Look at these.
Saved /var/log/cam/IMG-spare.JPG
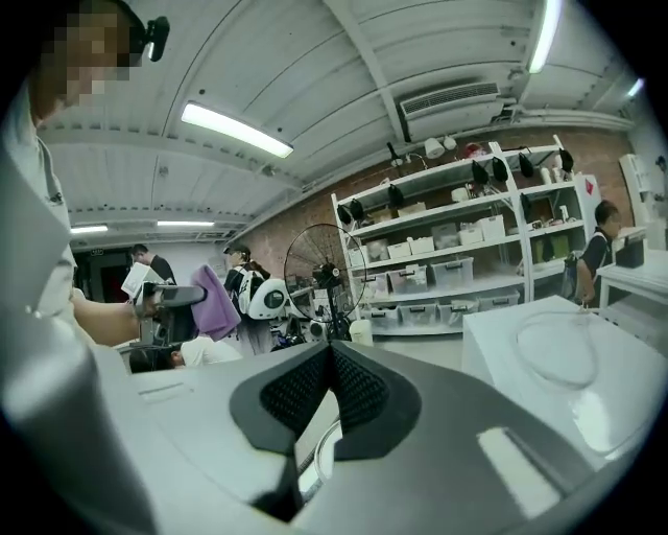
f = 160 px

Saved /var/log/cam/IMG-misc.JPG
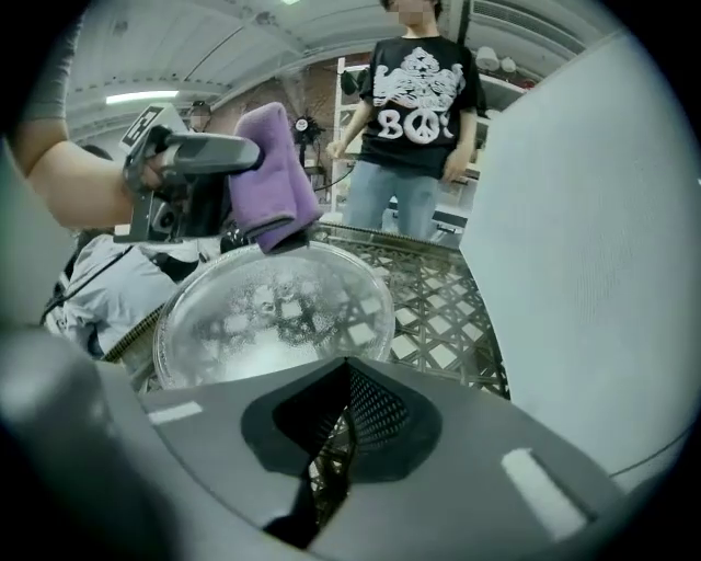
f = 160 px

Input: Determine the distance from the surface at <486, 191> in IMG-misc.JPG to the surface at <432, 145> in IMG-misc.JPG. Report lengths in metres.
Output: 0.4
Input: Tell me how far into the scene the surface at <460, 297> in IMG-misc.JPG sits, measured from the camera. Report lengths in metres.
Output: 0.2
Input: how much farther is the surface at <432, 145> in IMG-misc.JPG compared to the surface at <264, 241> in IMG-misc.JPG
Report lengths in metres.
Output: 0.3
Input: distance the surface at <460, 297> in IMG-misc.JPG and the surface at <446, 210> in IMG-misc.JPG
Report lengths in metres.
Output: 1.4
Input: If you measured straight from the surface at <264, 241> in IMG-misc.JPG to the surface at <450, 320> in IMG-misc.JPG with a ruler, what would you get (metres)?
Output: 0.2
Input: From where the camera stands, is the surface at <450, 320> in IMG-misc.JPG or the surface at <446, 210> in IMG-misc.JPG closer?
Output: surface at <450, 320> in IMG-misc.JPG
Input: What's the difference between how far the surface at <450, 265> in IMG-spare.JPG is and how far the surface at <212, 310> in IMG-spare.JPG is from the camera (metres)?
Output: 1.1
